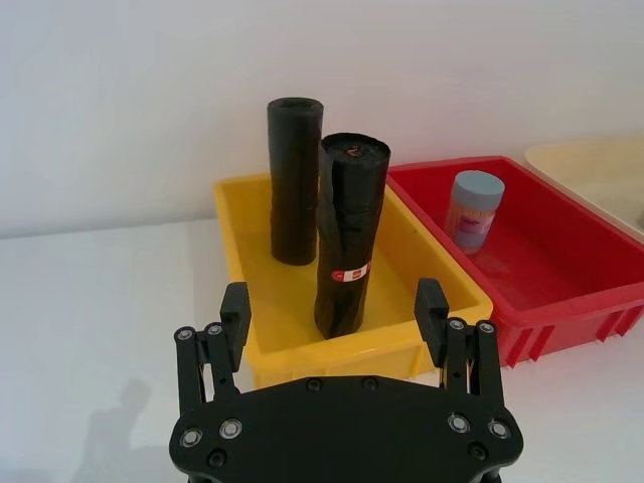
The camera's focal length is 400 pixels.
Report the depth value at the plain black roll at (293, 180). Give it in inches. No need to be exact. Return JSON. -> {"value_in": 14}
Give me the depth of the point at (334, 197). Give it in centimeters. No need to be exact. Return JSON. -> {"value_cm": 26}
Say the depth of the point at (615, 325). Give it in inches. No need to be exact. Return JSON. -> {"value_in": 13}
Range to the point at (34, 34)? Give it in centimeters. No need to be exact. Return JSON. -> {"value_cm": 33}
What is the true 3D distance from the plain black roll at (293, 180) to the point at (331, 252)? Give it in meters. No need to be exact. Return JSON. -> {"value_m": 0.10}
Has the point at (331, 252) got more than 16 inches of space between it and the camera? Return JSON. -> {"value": false}
